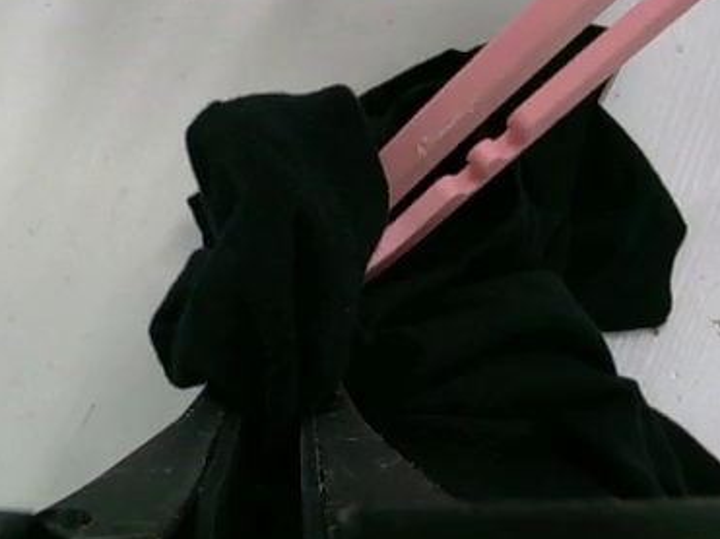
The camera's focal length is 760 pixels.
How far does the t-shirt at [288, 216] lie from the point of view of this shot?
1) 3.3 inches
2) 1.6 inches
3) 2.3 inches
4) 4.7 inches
4
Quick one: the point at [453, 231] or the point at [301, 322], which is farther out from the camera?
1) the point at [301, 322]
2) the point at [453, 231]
2
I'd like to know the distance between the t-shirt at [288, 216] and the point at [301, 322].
0.7 inches
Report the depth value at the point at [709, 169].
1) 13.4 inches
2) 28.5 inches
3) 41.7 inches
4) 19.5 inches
1
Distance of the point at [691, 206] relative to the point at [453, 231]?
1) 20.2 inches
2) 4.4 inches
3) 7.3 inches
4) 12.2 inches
2
